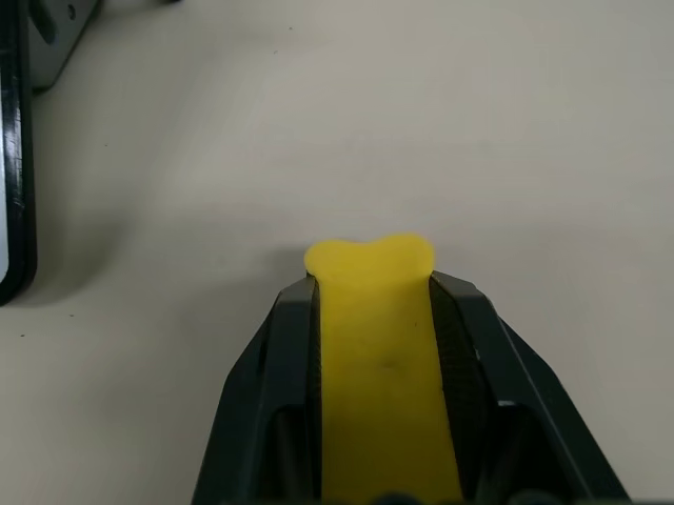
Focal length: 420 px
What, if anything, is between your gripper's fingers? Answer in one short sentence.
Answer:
A smooth yellow object with a two-lobed end is between my gripper's fingers.
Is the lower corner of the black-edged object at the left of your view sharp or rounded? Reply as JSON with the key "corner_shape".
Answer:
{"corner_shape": "rounded"}
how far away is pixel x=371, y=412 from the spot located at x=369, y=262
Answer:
around 0.033 metres
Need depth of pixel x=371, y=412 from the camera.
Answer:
around 0.081 metres
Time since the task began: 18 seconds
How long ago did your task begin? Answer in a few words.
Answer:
18 seconds ago
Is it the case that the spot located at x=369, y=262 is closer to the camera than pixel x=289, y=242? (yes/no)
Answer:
yes
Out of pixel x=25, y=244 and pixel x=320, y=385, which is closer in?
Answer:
pixel x=320, y=385
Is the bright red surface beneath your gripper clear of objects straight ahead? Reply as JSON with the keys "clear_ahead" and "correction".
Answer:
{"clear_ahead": true, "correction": "The surface is not bright red; it is a pale greyish off-white."}
